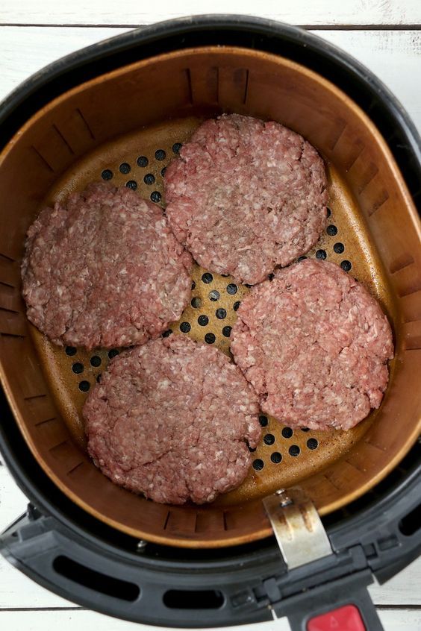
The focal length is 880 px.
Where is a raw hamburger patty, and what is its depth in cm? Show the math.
Location: (172, 421)
Edge pixels: (87, 399), (256, 444)
Apparent span = √((256 - 87)² + (444 - 399)²) = 175 px
Real span ≈ 10.3 cm
Distance from the camera = focal length × real span / apparent span = 880 × 10.3 / 175 = 51.8 cm
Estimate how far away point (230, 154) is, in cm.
52.0
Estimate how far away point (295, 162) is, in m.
0.522
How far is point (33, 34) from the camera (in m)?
0.539
